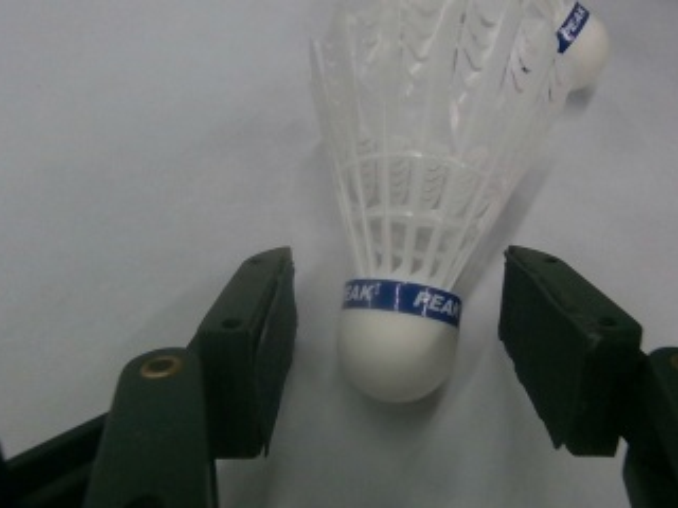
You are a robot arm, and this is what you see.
**I'd like the distance from the camera to the spot at 68,388. Tell me briefly.**
About 10.1 centimetres.

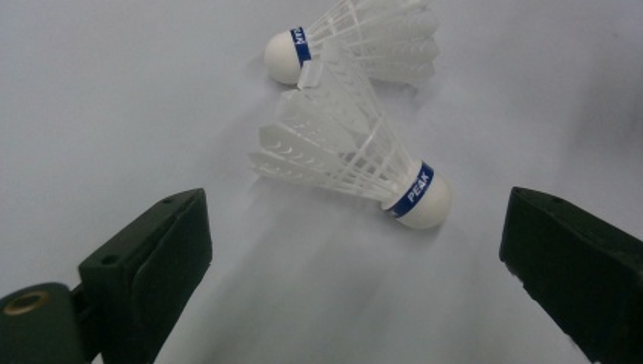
**I'd like the distance from the camera to the spot at 301,163. Tell me briefly.**
About 11.6 centimetres.

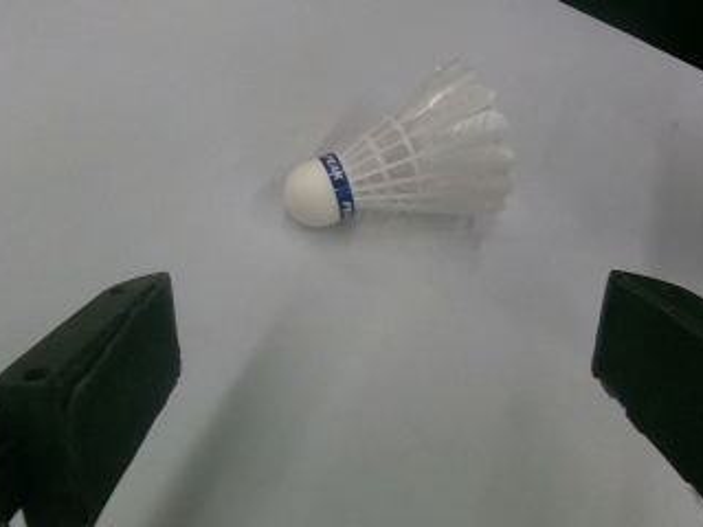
**I'd like the distance from the camera to the spot at 515,479. Tell me briefly.**
About 15.8 centimetres.

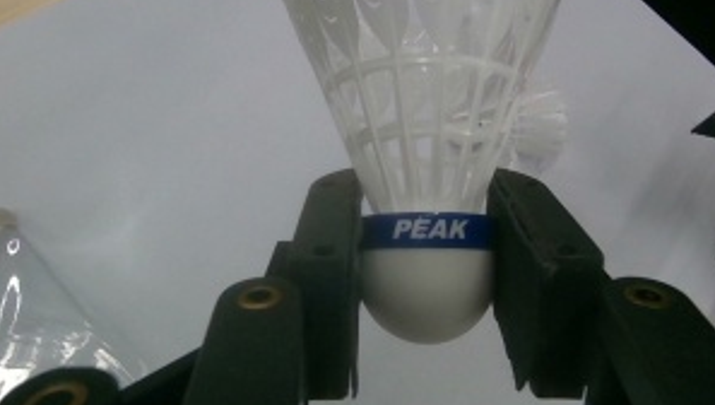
**I'd like the distance from the camera to the spot at 80,227. Tell me briefly.**
About 30.9 centimetres.

